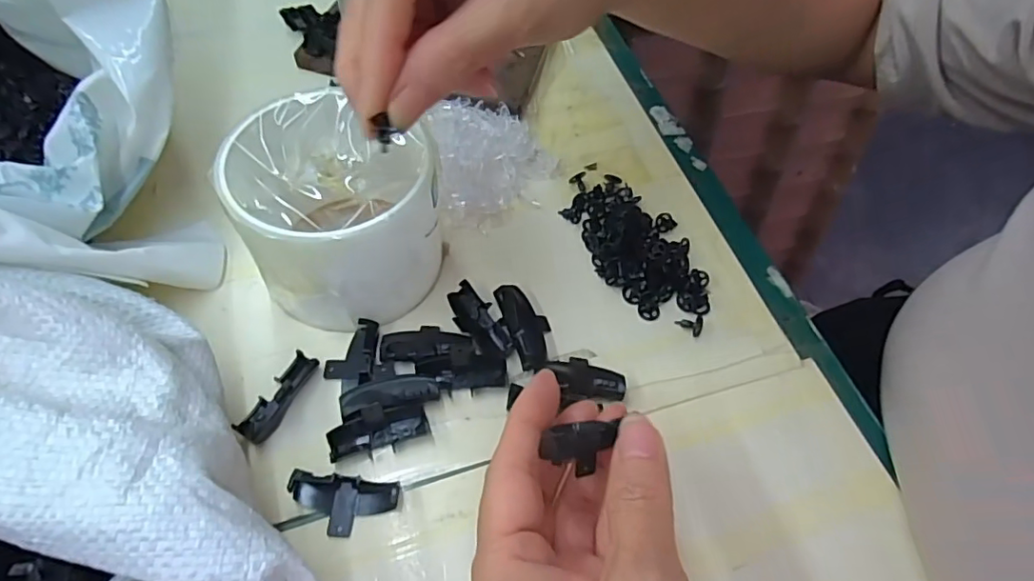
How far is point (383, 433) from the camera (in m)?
0.231
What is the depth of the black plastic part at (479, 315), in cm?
27.0
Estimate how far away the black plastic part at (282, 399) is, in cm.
24.6
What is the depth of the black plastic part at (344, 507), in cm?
22.3
